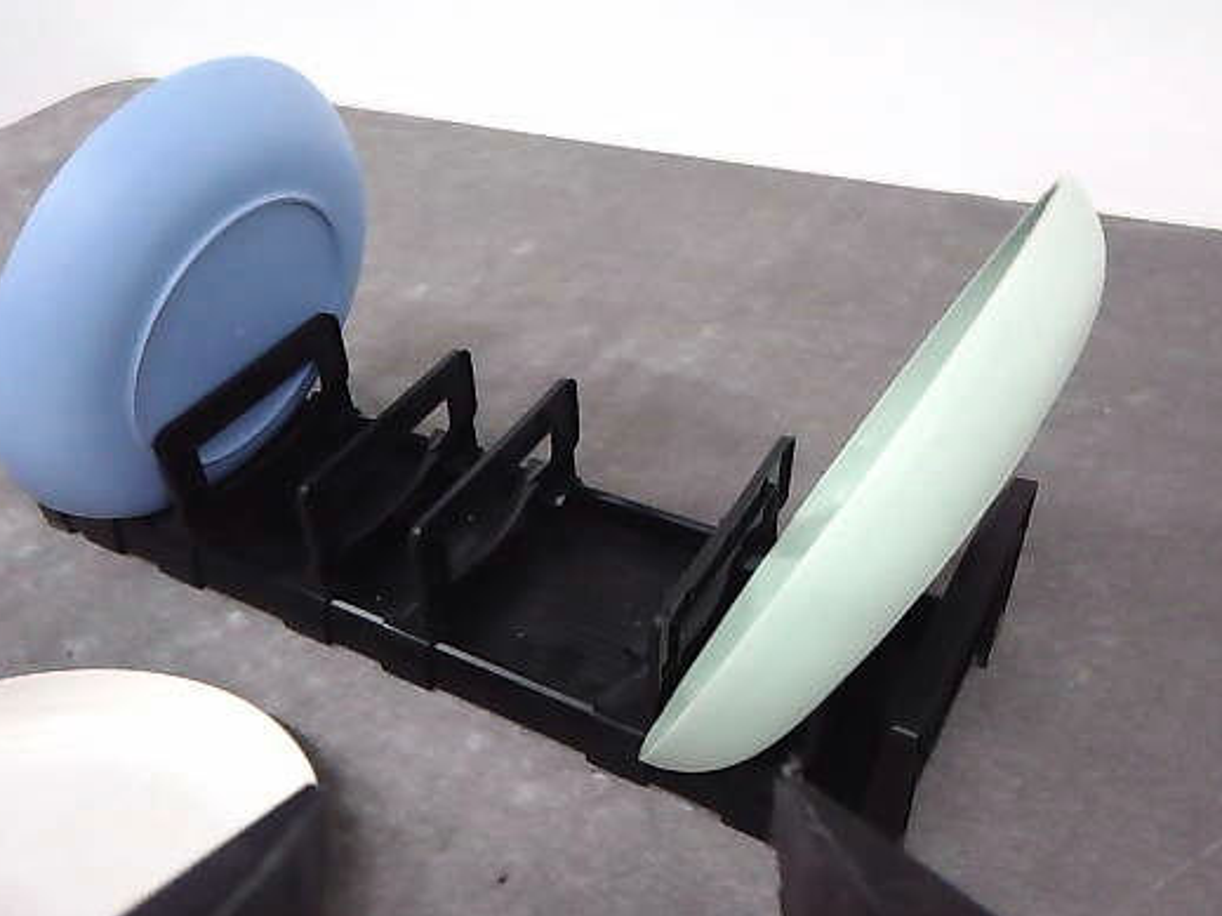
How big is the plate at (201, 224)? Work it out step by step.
Physical size ≈ 18.1 cm
Edges: (0, 456), (330, 104)
Apparent size = √((330 − 0)² + (456 − 104)²) = 482 px
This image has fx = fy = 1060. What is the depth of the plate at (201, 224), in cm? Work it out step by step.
Depth = focal length × physical size / apparent size = 1060 × 18.1 / 482 = 39.8 cm
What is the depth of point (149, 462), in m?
0.422
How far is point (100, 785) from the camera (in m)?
0.384
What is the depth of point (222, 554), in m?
0.443
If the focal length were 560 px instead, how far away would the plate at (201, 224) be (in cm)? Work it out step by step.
Depth = focal length × physical size / apparent size = 560 × 18.1 / 482 = 21.0 cm
